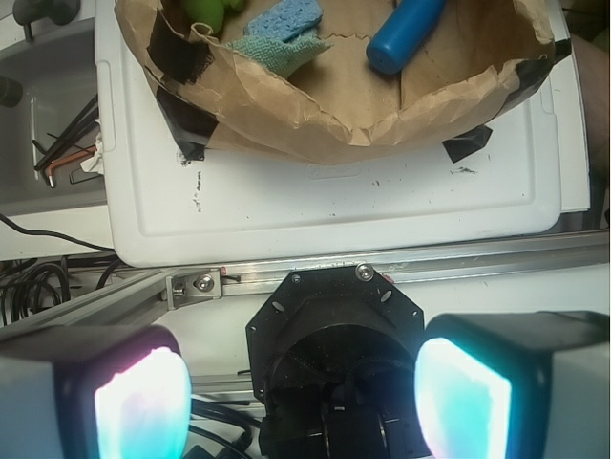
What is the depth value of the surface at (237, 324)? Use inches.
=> About 12.1 inches.
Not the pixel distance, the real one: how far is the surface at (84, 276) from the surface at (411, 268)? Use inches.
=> About 13.1 inches.
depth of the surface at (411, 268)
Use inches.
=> About 11.3 inches.
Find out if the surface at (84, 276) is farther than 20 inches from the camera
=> Nope.
